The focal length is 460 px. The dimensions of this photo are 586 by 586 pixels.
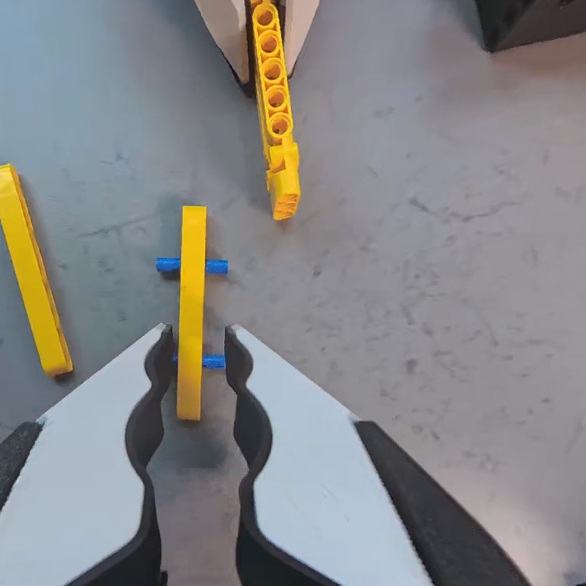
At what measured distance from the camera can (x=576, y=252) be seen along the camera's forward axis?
18.8 cm

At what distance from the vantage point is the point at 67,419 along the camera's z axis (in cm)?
8.4

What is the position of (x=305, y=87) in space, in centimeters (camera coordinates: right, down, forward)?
(0.1, -6.8, 17.9)

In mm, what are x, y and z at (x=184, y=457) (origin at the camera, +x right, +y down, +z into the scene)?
(-38, 58, 146)

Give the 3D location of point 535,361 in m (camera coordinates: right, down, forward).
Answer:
(0.082, 0.028, 0.178)

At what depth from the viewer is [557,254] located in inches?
7.35

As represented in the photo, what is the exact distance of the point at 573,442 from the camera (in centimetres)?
17.6

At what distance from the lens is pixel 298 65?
17.9 cm

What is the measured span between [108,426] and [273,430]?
1.33 inches

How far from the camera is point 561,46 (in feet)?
0.655

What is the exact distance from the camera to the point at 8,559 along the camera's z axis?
2.13 inches

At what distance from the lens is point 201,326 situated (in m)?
0.149

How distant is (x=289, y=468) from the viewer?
0.080 metres
